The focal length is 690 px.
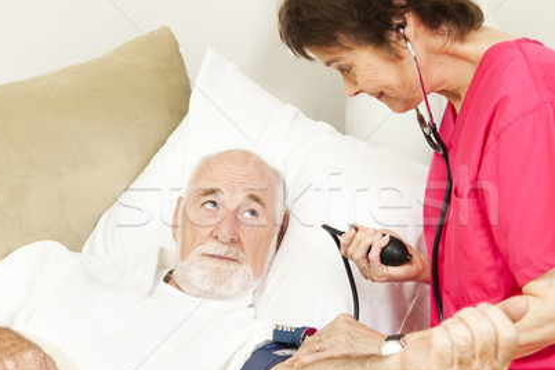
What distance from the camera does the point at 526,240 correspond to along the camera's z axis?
0.86m

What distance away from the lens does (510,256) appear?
0.88m

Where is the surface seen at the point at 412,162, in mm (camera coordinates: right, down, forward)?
(312, -53, 1578)

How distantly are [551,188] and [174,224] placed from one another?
97 cm

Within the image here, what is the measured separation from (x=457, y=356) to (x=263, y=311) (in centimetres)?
81

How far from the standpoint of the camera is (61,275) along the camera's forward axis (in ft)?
4.58

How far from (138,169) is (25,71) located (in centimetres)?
47

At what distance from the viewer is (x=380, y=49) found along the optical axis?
1150mm

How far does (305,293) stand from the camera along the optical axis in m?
1.40

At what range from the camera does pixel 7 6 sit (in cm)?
184

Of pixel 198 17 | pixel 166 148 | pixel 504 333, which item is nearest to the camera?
pixel 504 333

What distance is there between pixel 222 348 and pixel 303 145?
0.61 metres

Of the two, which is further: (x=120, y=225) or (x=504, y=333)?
(x=120, y=225)

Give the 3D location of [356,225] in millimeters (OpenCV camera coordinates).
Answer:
(148, 76, 1272)

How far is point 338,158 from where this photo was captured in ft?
5.21

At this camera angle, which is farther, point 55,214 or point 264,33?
point 264,33

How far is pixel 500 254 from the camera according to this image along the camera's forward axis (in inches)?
38.8

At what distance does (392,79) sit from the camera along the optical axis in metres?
1.17

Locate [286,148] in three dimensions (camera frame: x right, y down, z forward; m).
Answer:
(0.02, -0.09, 1.69)

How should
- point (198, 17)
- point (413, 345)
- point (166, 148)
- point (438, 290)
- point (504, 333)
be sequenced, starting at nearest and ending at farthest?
point (504, 333), point (413, 345), point (438, 290), point (166, 148), point (198, 17)

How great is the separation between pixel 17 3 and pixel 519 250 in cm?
151

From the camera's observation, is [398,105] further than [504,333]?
Yes

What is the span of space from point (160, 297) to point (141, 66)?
25.3 inches
